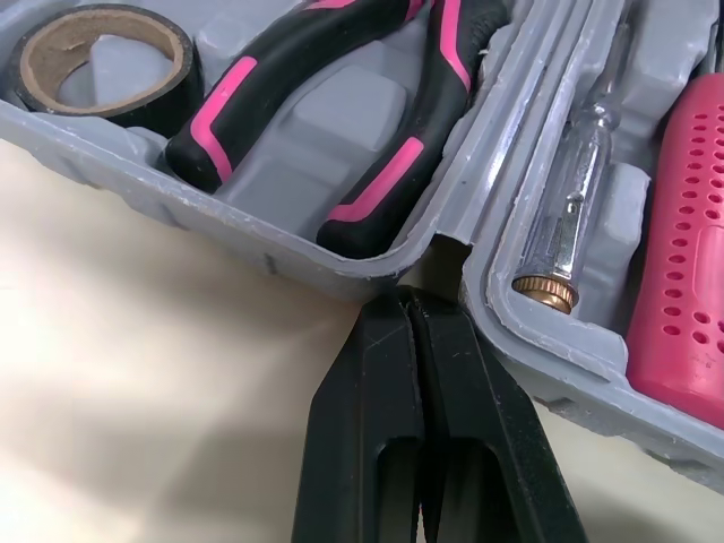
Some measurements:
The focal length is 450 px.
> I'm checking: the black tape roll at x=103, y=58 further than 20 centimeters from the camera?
Nope.
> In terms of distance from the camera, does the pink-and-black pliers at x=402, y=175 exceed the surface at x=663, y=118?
Nope.
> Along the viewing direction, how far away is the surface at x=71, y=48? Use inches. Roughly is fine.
The surface at x=71, y=48 sits about 4 inches away.
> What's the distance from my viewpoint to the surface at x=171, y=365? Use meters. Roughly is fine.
That's 0.09 meters.
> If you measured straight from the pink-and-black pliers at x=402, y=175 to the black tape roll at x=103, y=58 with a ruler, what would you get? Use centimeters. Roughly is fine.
Estimated: 8 centimeters.
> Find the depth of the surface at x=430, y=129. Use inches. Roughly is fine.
Approximately 4 inches.
